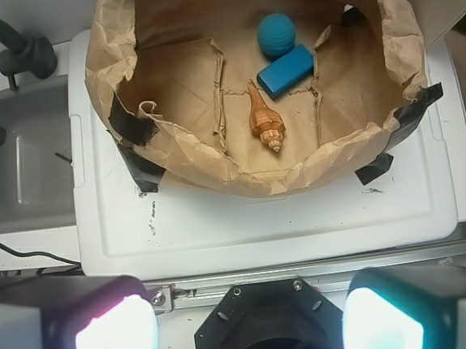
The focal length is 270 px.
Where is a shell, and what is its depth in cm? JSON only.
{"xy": [265, 121], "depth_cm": 26.4}
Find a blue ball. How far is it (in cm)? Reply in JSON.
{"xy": [276, 34], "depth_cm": 26.7}
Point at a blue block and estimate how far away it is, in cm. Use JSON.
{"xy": [286, 70], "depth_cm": 27.7}
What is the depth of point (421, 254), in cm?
28.1
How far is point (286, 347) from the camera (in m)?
0.19
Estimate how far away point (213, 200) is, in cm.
28.6
